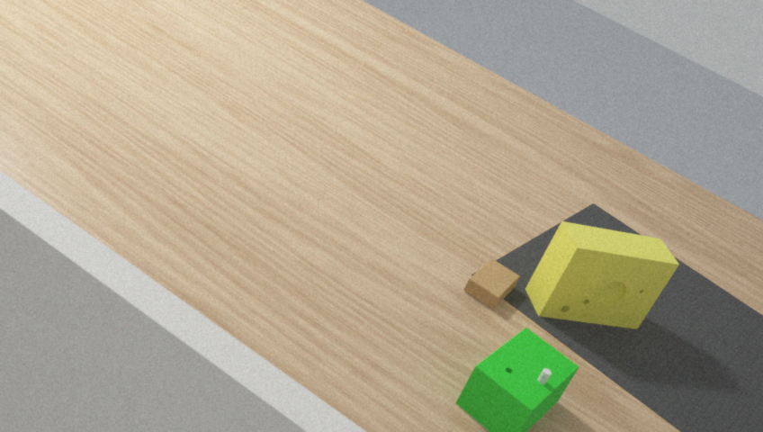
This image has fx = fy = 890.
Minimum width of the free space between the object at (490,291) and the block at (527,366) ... 7.0 centimeters
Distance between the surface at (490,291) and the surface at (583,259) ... 9.0 centimeters
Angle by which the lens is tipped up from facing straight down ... 59°
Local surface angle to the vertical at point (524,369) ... 90°
